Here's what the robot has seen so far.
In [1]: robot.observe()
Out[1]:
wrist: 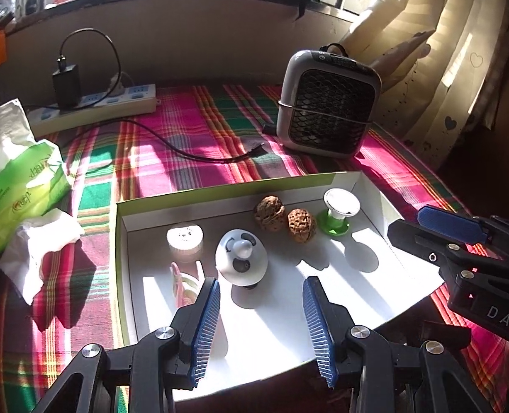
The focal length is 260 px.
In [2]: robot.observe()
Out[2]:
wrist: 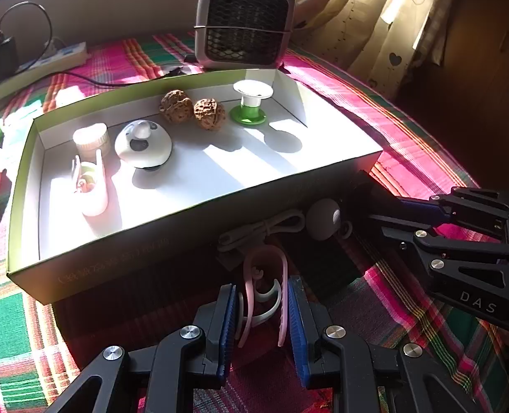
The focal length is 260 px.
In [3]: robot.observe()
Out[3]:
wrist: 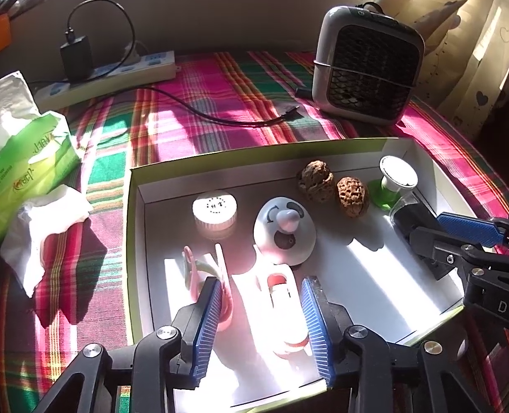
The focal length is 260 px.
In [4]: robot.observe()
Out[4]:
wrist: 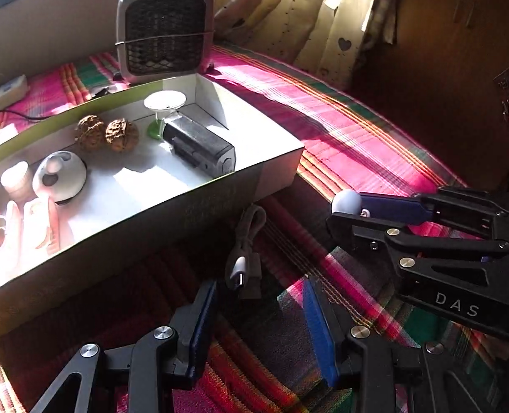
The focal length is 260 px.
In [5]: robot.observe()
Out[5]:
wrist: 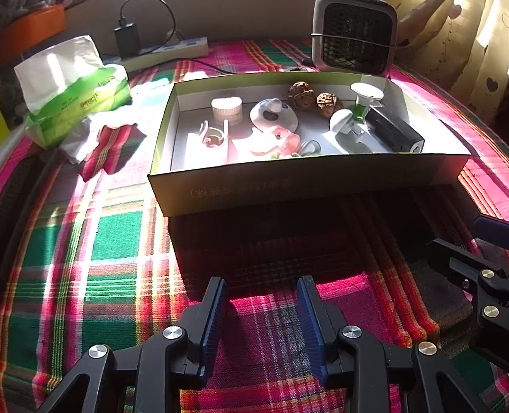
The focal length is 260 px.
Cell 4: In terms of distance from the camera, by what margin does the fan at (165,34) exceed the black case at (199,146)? Just about 7 centimeters.
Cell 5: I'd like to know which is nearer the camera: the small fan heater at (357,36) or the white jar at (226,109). The white jar, I think.
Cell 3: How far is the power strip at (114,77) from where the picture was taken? Around 29 centimeters.
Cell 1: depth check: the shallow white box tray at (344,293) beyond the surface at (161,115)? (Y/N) N
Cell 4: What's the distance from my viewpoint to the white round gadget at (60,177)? Its depth is about 14 centimeters.
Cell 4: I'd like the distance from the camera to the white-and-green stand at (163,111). Estimated at 18 centimeters.
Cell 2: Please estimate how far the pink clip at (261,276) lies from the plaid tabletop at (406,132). Looks like 31 centimeters.
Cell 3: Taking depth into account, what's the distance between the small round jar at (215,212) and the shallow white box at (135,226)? Roughly 5 centimeters in a straight line.
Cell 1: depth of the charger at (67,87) The charger at (67,87) sits about 29 centimeters away.
